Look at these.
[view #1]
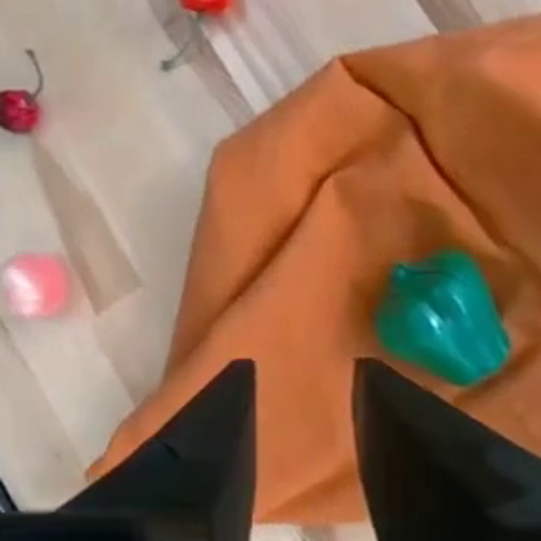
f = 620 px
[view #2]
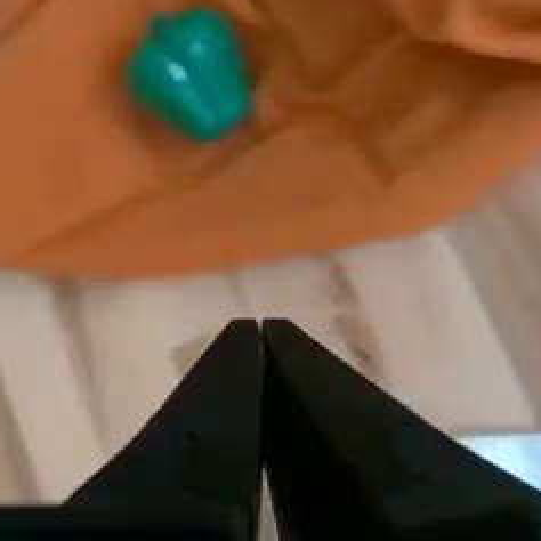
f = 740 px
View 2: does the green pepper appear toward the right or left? Left.
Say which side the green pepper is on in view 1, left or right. Right.
